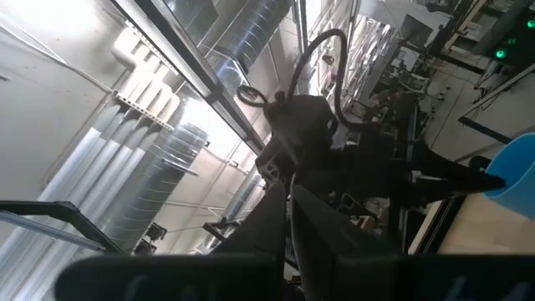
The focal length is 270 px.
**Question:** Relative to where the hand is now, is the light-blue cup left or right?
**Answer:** Easy: right.

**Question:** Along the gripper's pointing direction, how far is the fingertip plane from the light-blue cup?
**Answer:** 20.7 centimetres or so.

